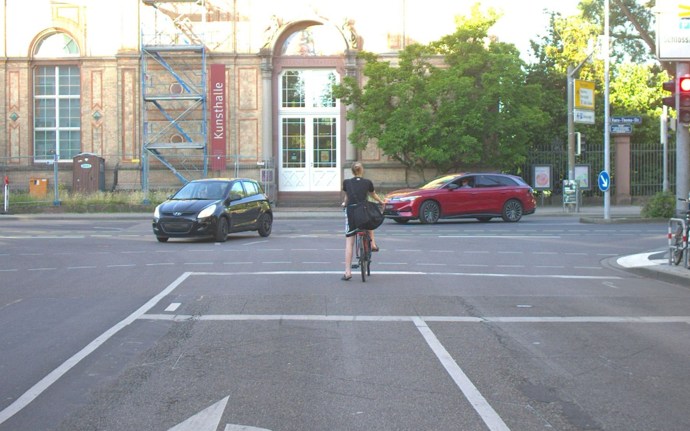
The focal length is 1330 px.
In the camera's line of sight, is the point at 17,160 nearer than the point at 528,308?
No

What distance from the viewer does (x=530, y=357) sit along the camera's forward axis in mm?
11577

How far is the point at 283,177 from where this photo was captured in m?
56.3

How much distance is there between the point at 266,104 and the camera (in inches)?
2238

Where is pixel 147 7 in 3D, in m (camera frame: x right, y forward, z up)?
(-8.41, 56.64, 8.78)

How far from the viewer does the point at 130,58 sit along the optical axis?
5690 centimetres

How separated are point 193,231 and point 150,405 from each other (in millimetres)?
21970

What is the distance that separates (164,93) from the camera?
2238 inches

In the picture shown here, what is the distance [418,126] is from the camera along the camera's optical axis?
5142cm

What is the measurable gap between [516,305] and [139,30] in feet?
140

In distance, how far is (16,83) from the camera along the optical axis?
189 ft

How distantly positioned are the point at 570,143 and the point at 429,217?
21534 mm

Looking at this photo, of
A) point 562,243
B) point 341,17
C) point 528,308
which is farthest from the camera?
point 341,17

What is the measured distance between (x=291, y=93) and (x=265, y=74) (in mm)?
1386

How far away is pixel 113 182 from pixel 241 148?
5.59 m

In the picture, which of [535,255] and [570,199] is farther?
[570,199]

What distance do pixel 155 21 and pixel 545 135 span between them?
18263mm

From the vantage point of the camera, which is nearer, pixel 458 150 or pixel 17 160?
pixel 458 150

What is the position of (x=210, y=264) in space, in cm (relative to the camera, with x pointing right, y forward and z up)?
(-236, 2341, -85)

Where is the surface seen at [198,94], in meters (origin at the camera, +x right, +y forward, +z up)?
(-6.03, 54.64, 4.93)

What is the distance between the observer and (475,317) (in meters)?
14.9

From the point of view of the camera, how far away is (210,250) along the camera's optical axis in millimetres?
27256

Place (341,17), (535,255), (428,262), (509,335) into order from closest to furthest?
(509,335), (428,262), (535,255), (341,17)
